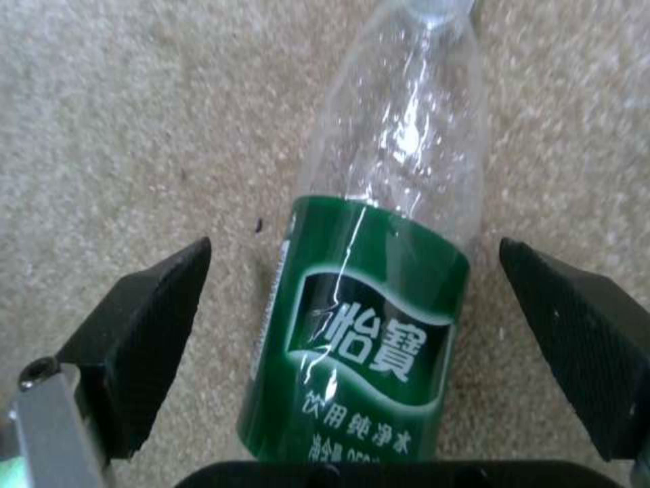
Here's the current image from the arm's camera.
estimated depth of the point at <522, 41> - 13.5 cm
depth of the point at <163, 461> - 14.8 cm
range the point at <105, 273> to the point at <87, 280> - 1.1 cm
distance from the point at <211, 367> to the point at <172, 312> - 6.1 cm
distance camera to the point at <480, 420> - 12.7 cm
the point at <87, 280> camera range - 15.9 cm
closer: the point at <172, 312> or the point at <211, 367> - the point at <172, 312>
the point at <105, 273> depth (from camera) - 15.7 cm
